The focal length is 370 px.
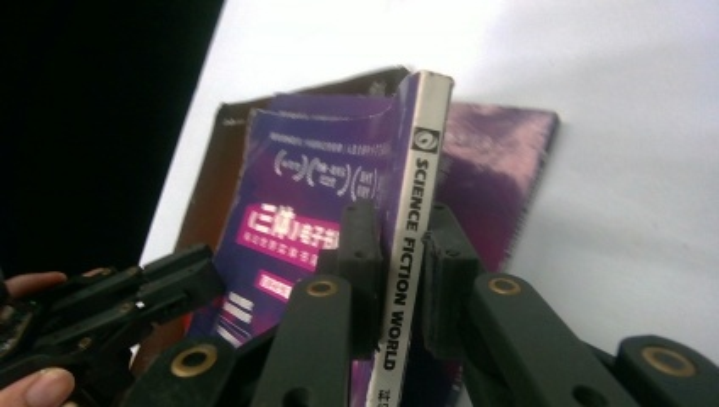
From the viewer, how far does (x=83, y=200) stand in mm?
688

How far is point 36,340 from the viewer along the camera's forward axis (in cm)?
19.3

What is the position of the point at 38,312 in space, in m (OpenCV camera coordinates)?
(-0.180, 0.061, 0.205)

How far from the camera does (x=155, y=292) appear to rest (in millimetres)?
198

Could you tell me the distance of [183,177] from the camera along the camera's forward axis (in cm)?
36.4

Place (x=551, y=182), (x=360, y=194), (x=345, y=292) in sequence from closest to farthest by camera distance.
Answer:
(x=345, y=292) < (x=551, y=182) < (x=360, y=194)

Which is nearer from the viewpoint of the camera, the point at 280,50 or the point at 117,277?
the point at 117,277

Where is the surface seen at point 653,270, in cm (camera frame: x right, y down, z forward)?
(7.7, 1.7, 9.6)

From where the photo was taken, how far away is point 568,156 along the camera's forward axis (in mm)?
118

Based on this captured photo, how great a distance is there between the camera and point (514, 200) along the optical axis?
4.75 inches

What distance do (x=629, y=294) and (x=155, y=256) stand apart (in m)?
0.38

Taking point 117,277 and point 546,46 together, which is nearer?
point 546,46

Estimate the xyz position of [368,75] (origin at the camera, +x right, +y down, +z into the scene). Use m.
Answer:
(0.005, -0.068, 0.195)

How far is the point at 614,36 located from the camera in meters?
0.12

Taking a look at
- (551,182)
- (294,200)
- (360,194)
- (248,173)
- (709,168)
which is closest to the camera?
(709,168)

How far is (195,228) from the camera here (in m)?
0.30

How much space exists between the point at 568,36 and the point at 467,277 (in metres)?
0.10

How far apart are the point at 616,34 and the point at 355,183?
104mm

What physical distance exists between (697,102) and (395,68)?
0.385 feet

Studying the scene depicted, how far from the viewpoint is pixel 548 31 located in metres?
0.13

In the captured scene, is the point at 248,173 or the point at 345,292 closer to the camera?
the point at 345,292

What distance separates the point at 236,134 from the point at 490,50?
0.21m
